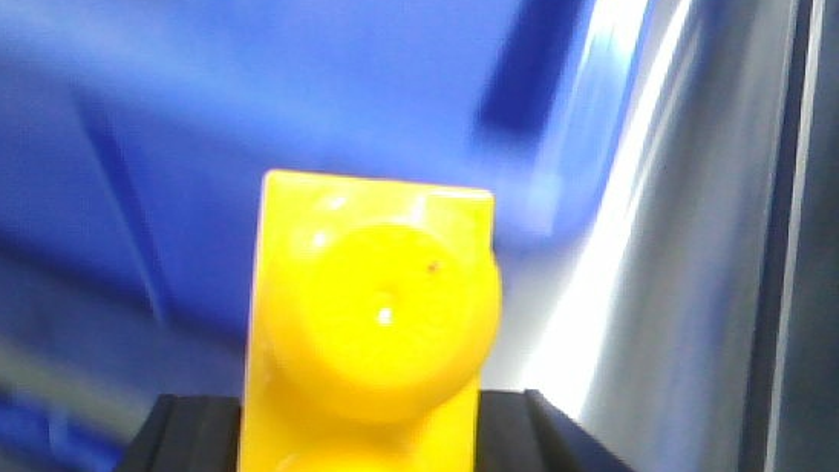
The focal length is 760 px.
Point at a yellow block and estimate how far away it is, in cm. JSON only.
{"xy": [374, 308], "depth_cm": 8.2}
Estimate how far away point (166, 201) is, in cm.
26.5
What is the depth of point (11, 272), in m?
0.345
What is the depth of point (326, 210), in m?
0.088
